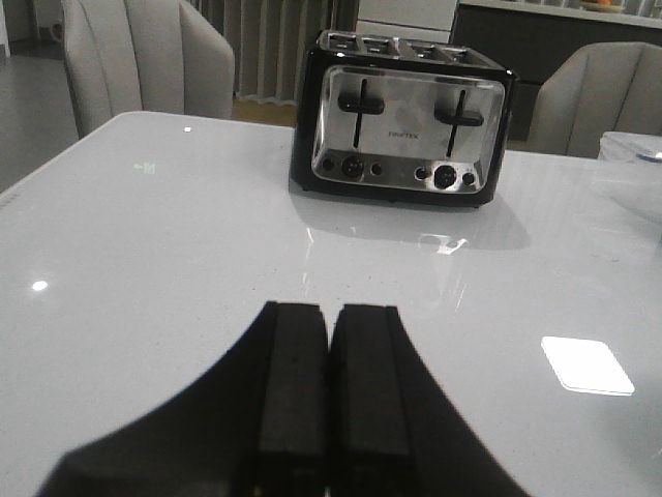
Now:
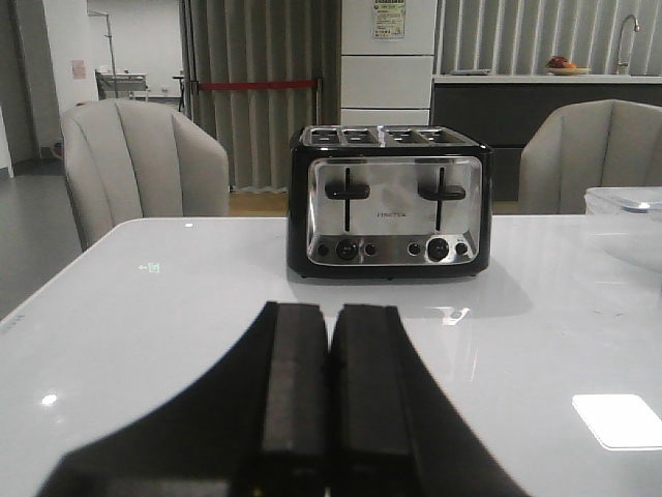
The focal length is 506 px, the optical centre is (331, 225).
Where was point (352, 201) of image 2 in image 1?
[364, 115]
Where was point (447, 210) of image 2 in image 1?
[461, 137]
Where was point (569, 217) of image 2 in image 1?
[579, 160]
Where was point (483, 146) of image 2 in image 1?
[509, 72]
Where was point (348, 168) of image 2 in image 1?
[364, 79]
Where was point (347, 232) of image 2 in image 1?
[355, 148]
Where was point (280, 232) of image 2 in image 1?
[285, 142]
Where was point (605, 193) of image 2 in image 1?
[622, 138]
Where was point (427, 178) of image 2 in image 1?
[446, 100]
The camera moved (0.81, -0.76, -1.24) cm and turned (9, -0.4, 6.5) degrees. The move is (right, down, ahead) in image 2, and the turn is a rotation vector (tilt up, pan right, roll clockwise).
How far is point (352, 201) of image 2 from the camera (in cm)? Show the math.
Match in image 1: (364, 115)
Lens distortion: small
Without the rotation = (364, 115) rotated by (-9, 0.4, -6.5) degrees = (359, 193)
Disparity in y = 193 - 201 = -8 px, too small to triangulate
Estimated depth ~ 62.2 cm
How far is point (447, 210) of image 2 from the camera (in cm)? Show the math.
Match in image 1: (461, 137)
Lens distortion: small
Without the rotation = (461, 137) rotated by (-9, 0.4, -6.5) degrees = (456, 203)
Disparity in x = 456 - 447 = 9 px, too small to triangulate
Estimated depth ~ 63.0 cm
